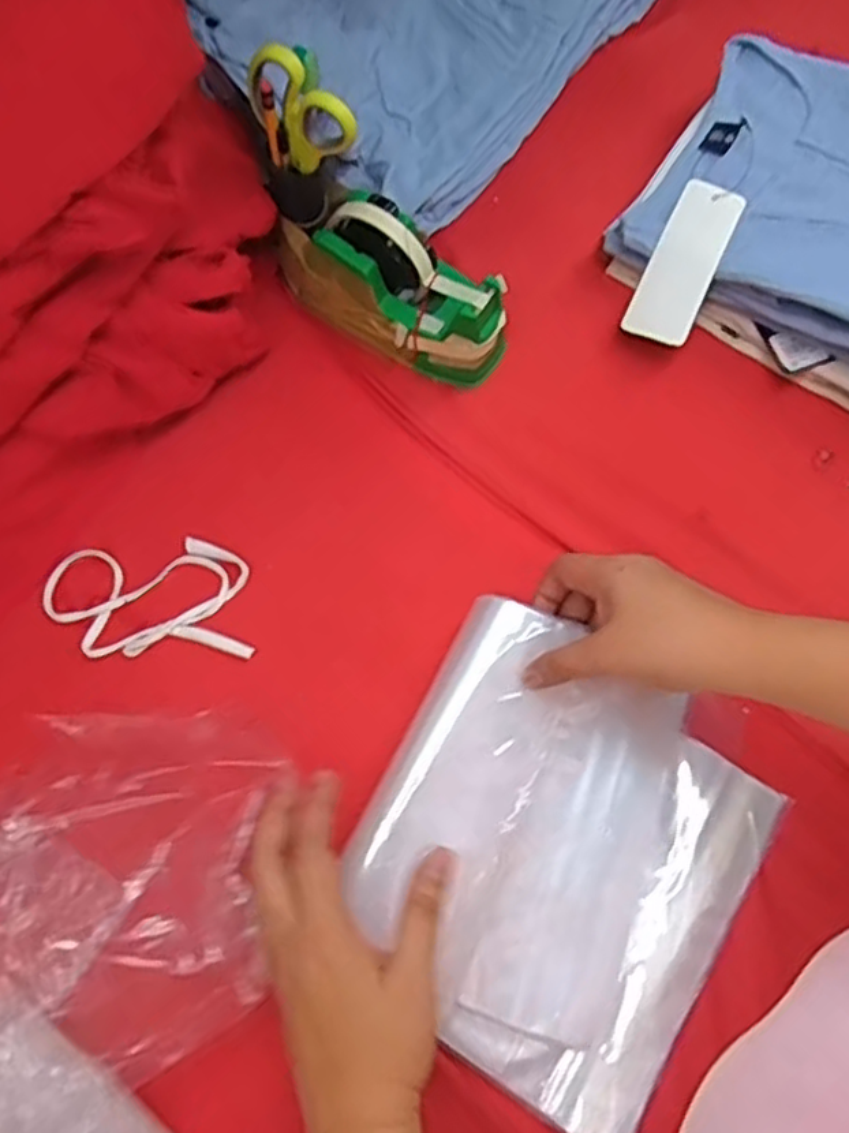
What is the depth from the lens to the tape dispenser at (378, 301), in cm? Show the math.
Edges: (281, 217), (499, 364)
True span across the view ≈ 19.0 cm
Apparent span = √((499 − 281)² + (364 − 217)²) = 263 px
Focal length ≈ 850 px
Distance = focal length × true span / apparent span = 850 × 19.0 / 263 = 61.4 cm
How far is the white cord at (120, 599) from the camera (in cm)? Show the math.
Edges: (43, 585), (245, 587)
True span across the view ≈ 13.8 cm
Apparent span = √((245 − 43)² + (587 − 585)²) = 202 px
Distance = focal length × true span / apparent span = 850 × 13.8 / 202 = 58.1 cm
